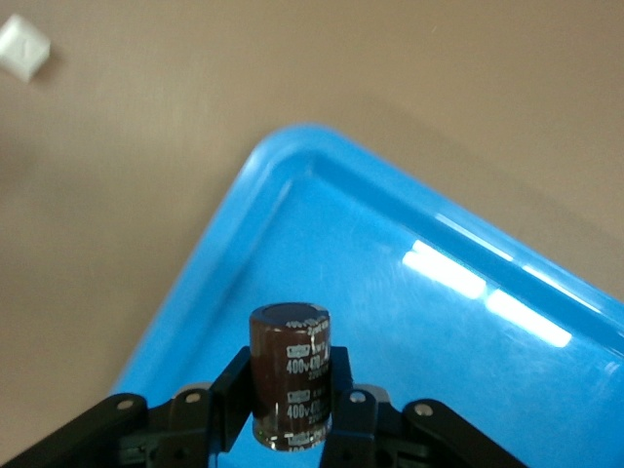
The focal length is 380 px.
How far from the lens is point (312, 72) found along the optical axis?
0.803 ft

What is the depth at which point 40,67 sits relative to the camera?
0.802ft

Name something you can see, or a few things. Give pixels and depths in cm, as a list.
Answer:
- brown capacitor [290, 373]: 12.4 cm
- tray [214, 254]: 21.5 cm

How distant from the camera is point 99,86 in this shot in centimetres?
24.5

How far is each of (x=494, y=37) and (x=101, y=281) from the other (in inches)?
11.92

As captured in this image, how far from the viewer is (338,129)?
245 mm

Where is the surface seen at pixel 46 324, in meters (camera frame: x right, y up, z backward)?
(-0.178, -0.057, -0.248)

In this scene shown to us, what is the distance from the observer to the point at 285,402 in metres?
0.126

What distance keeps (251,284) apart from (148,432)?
0.465 ft

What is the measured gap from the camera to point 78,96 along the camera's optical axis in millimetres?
245

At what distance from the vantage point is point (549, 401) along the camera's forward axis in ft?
0.801

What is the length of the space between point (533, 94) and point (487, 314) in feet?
0.482

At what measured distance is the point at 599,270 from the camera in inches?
9.71

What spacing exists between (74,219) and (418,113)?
0.236 metres

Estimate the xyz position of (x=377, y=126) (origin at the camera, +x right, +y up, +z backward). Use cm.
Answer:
(4.1, 7.3, -24.5)
